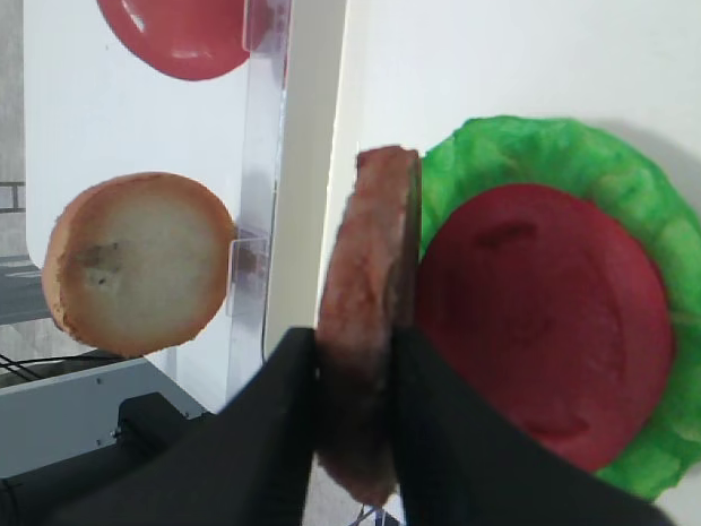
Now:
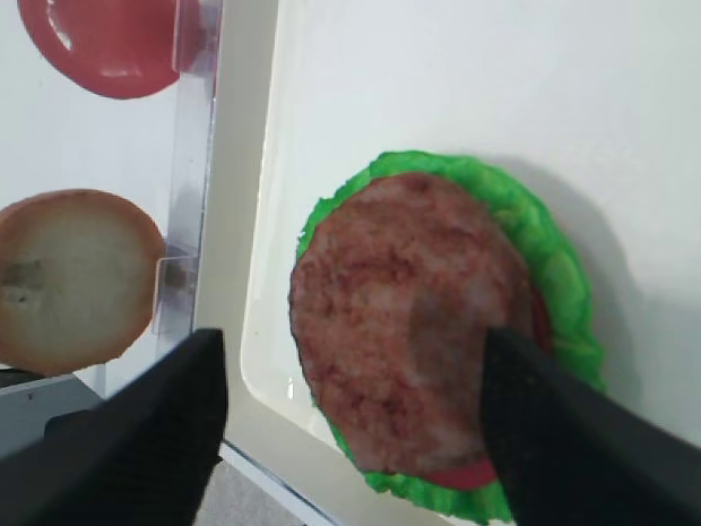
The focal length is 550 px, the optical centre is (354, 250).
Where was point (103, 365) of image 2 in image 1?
[175, 348]
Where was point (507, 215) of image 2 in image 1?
[612, 180]
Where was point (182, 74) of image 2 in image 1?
[251, 53]
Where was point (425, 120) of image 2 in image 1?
[511, 85]
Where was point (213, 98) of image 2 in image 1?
[283, 76]
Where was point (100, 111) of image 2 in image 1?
[166, 98]
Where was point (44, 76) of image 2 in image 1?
[112, 67]
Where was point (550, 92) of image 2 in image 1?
[657, 45]
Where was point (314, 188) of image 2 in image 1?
hidden
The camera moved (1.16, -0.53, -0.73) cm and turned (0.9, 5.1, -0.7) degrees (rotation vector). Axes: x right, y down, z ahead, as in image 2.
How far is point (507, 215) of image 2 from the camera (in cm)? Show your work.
In image 1: (612, 180)
Lens distortion: small
Without the rotation = (612, 180) rotated by (-0.9, -5.1, 0.7) degrees = (555, 194)
Disparity in x = 555 - 507 = 48 px
Pixels from centre = 555 - 354 = 201 px
Depth = (focal length × move right - pixels from centre × move ahead) / disparity = (550 × 1.16 - 201 × (-0.73)) / 48 = (638 - (-146.73)) / 48 = 784.73 / 48 = 16.3 cm
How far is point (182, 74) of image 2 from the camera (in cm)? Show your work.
In image 1: (251, 53)
Lens distortion: small
Without the rotation = (251, 53) rotated by (-0.9, -5.1, 0.7) degrees = (202, 57)
Disparity in x = 202 - 182 = 20 px
Pixels from centre = 202 - 354 = -152 px
Depth = (focal length × move right - pixels from centre × move ahead) / disparity = (550 × 1.16 - (-152) × (-0.73)) / 20 = (638 - 110.96) / 20 = 527.04 / 20 = 26.4 cm
